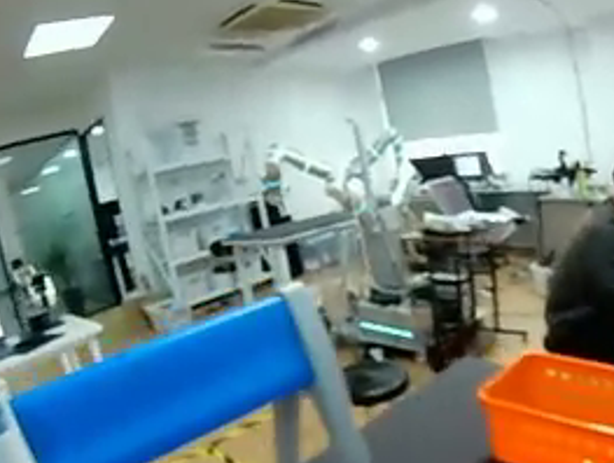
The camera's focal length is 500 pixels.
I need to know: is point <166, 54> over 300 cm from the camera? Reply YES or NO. YES
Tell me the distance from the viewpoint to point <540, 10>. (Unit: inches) around 161.0 in
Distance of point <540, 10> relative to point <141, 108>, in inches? around 155.6 in
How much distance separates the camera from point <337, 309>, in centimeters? around 354.3 cm
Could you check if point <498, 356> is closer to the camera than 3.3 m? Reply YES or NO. YES
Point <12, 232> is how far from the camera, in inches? around 199.7 in
